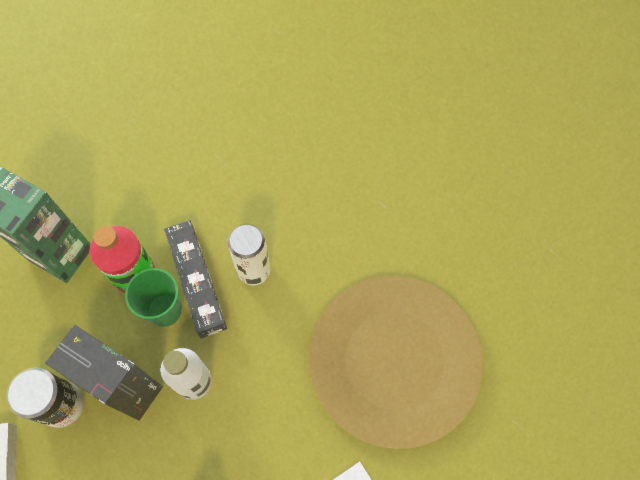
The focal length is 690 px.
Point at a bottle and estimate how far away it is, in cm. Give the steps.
Position in the image: (186, 373)
Endpoints: (172, 388), (200, 359)
Size in the image = √((200 − 172)² + (388 − 359)²) = 40 px
True size ≈ 5.2 cm
Depth = focal length × true size / size in the image = 690 × 5.2 / 40 = 89.7 cm
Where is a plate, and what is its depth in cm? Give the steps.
Position in the image: (395, 362)
Endpoints: (309, 362), (482, 362)
Size in the image = 482 − 309 = 173 px
True size ≈ 25.8 cm
Depth = focal length × true size / size in the image = 690 × 25.8 / 173 = 102.9 cm
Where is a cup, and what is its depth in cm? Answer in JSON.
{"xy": [154, 297], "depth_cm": 106.8}
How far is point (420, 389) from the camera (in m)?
1.023
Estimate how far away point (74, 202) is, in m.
1.135
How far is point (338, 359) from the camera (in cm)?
103.6
